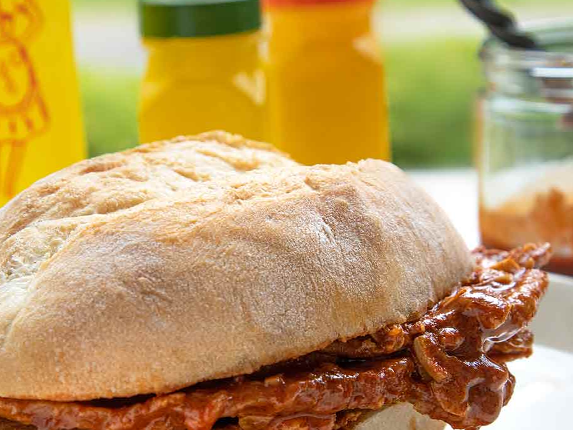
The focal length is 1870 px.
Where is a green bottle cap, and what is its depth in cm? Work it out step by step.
Pixel: (199, 6)
Edges: (139, 10), (259, 2)
Span in pixels = √((259 - 139)² + (10 - 2)²) = 120 px
Real span ≈ 3.7 cm
Distance from the camera = focal length · real span / span in pixels = 1870 · 3.7 / 120 = 57.7 cm
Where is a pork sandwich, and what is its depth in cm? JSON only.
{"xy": [196, 358], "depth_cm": 40.3}
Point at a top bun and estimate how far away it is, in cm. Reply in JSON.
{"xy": [189, 267], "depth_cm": 40.8}
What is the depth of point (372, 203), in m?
0.442
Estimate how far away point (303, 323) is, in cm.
41.3
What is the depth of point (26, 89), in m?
0.594
